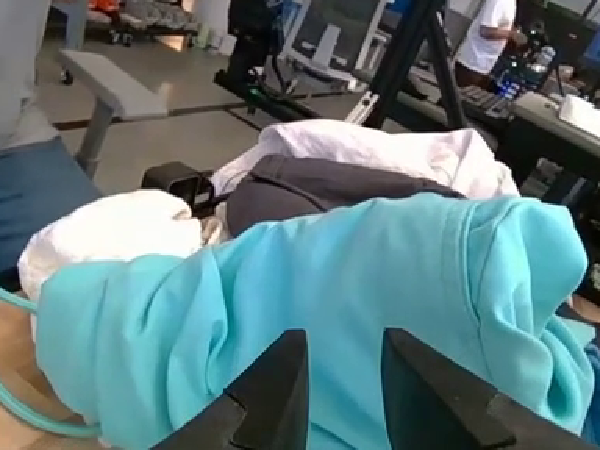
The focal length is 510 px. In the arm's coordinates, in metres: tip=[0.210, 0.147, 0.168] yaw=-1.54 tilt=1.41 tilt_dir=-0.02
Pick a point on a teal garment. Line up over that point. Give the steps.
Teal garment: at (317, 308)
Where the gripper would land: below the image
Error right in the image ≈ 0.017 m
Error up in the image ≈ 0.085 m
Image right, in the arm's axes = (cos(yaw), sin(yaw)) = (cos(-1.54), sin(-1.54)) = (0.031, -1.000)
Image up, in the arm's axes = (-sin(yaw), cos(yaw)) = (1.000, 0.031)
Move = error right · image right + error up · image up = 0.017 · (0.031, -1.000) + 0.085 · (1.000, 0.031) = (0.086, -0.014) m
Target = tip + move = (0.210, 0.147) + (0.086, -0.014) = (0.296, 0.133) m
Distance to move = √(0.086² + (-0.014)²) = 0.087 m
Already lined up (within 0.02 m)? 0.087 ≥ 0.02, so no
